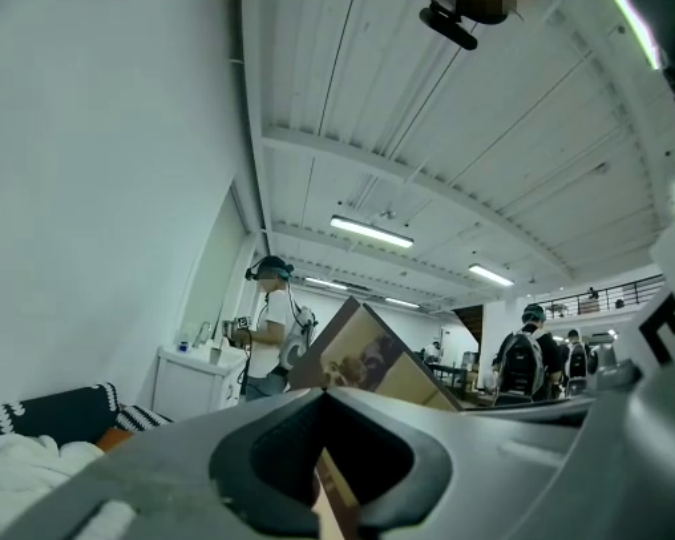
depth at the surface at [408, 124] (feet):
5.0
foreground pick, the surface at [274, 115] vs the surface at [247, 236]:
surface at [274, 115]
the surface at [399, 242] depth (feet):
9.0
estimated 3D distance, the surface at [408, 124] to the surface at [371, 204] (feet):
3.9
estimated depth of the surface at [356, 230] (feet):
8.8
